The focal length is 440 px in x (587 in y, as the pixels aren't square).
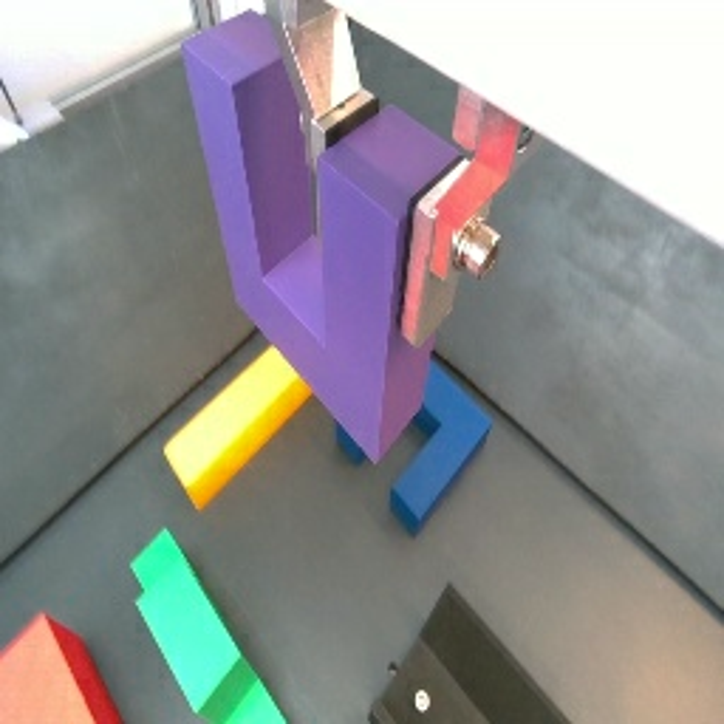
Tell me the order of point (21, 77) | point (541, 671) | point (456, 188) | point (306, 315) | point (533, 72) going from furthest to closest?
point (21, 77), point (541, 671), point (306, 315), point (456, 188), point (533, 72)

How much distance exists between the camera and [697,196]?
0.061 metres

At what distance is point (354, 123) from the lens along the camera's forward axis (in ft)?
0.448

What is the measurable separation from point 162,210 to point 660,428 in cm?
46.1

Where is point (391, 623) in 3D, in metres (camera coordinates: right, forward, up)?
(0.030, 0.344, -0.151)

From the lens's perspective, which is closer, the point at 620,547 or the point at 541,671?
the point at 541,671

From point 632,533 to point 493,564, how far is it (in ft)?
0.410

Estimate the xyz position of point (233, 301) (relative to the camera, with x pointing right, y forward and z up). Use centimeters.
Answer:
(-12.4, 45.9, 5.0)

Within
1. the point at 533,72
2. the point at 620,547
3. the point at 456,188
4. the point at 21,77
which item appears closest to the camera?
the point at 533,72

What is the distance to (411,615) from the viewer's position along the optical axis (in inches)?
13.66

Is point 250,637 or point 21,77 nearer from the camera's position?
point 250,637

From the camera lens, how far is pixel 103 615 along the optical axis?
34.6cm

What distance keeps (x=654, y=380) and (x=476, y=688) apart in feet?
0.761

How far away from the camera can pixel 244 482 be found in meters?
0.399

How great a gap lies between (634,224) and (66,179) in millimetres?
471

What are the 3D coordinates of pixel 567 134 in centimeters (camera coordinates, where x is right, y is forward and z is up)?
(3.4, 7.0, 2.8)

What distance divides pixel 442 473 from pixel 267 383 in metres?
0.166

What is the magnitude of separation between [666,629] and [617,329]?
18.0cm

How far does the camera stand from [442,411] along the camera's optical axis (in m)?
0.398

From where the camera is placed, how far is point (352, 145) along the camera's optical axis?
13.3cm

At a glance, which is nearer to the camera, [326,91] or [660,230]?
[326,91]

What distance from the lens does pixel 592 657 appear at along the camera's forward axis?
1.091 ft

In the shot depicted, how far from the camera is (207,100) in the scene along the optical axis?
164 mm
